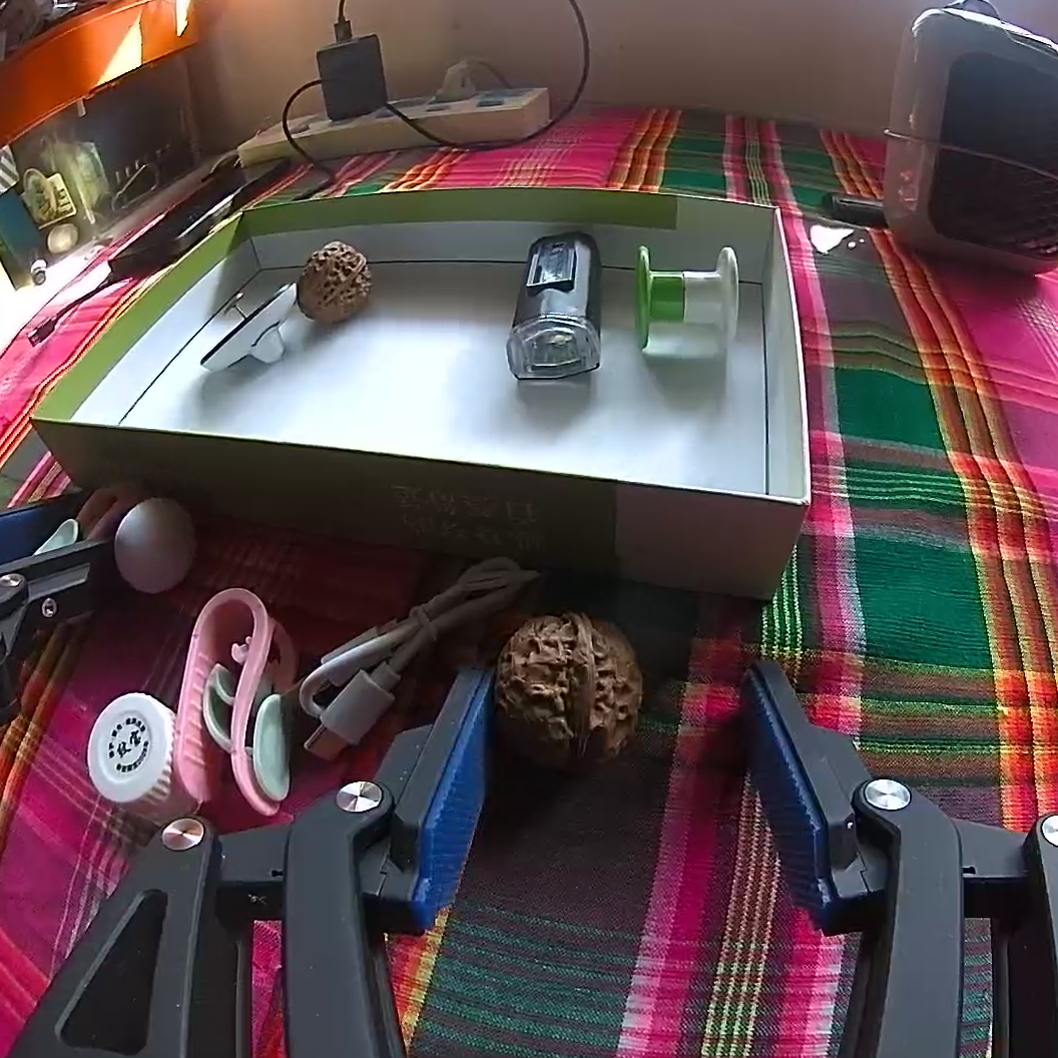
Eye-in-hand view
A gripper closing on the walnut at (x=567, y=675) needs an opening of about 2.7 cm.
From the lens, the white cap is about 9.6 cm away.
